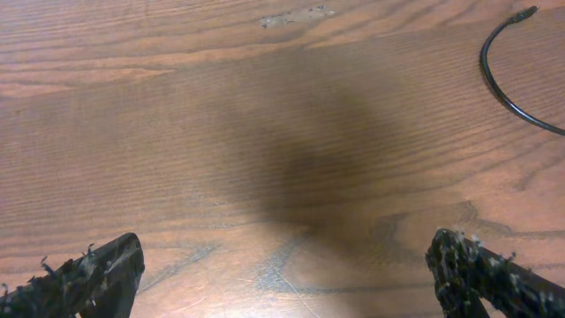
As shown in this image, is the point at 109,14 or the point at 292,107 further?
the point at 109,14

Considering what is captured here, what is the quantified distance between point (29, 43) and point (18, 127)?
0.106m

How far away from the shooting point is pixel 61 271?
6.8 cm

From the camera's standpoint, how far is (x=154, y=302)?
0.741ft

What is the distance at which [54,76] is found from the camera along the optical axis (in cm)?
30.3

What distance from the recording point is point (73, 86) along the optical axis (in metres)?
0.298

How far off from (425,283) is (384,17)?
0.871ft

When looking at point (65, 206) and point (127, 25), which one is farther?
point (127, 25)

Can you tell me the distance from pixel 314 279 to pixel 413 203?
0.342ft

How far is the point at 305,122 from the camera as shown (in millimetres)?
272

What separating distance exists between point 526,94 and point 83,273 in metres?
0.358

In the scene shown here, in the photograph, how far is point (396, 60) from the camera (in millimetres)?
290

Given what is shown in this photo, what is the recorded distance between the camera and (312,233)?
238 mm

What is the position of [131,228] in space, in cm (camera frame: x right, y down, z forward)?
(-12.8, 6.1, 24.6)

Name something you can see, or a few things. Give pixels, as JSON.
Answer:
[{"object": "black cord", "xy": [492, 80]}]

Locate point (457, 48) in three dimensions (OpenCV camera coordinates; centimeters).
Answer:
(18.3, -11.2, 29.2)

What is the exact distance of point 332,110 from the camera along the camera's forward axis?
274 mm

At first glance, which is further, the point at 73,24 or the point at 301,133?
the point at 73,24
